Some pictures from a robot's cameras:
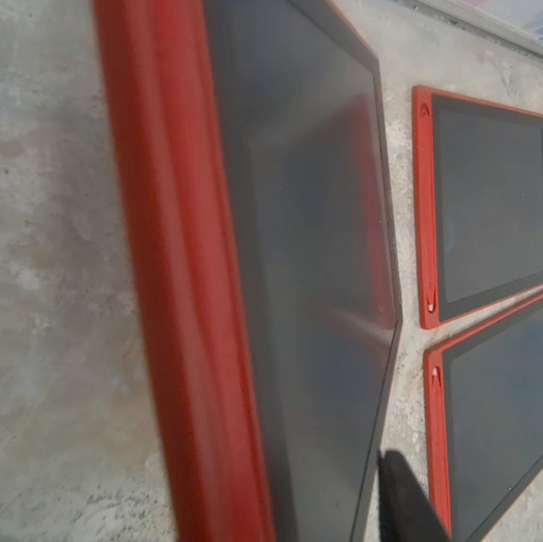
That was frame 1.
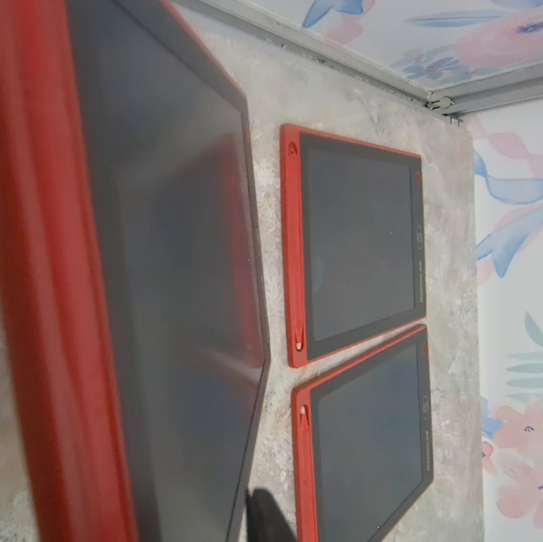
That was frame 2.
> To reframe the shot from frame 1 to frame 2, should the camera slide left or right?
Right
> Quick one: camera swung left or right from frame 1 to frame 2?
Right
